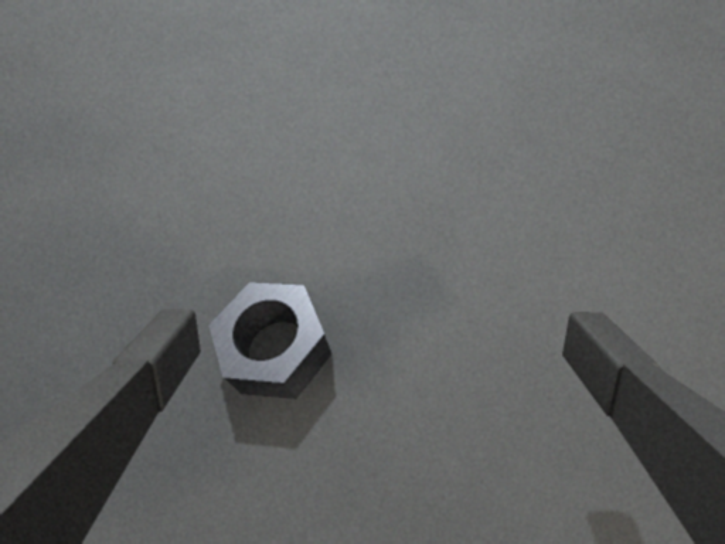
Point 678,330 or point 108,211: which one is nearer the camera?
point 678,330
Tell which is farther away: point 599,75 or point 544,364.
point 599,75
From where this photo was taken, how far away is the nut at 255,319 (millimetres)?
roughly 186 mm
